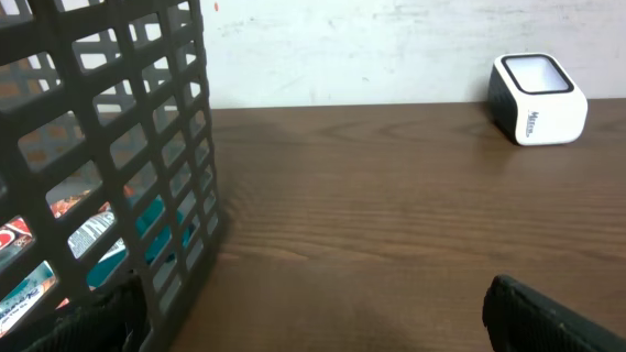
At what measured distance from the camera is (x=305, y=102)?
2.003 feet

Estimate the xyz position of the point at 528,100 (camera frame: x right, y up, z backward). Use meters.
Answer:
(0.269, 0.094, -0.441)

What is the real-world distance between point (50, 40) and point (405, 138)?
1.471 ft

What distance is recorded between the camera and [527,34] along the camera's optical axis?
52.7cm

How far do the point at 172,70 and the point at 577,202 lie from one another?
402mm

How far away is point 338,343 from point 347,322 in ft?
0.06

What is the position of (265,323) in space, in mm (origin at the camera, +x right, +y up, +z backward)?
(-36, -113, -274)

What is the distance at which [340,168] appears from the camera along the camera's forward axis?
0.45m

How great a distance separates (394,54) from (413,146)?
6.49 inches

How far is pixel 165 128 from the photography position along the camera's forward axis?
0.21 meters

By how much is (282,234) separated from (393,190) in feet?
0.45

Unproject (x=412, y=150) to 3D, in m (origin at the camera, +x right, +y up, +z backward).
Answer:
(0.133, 0.035, -0.482)

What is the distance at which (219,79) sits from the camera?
1.964 ft

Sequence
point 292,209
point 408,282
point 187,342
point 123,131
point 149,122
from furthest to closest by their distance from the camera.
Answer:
point 292,209 → point 408,282 → point 187,342 → point 149,122 → point 123,131

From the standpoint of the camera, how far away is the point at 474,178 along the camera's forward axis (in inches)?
16.49

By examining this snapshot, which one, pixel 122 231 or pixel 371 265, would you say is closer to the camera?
pixel 122 231

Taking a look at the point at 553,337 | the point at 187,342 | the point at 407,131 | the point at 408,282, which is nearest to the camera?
the point at 553,337

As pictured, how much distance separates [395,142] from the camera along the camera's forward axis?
0.50 m

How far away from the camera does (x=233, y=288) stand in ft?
1.00

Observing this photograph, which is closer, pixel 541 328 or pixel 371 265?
pixel 541 328

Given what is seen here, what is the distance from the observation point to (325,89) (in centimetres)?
59.5

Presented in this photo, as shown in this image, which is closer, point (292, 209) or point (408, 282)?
point (408, 282)

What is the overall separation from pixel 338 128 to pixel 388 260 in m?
0.27
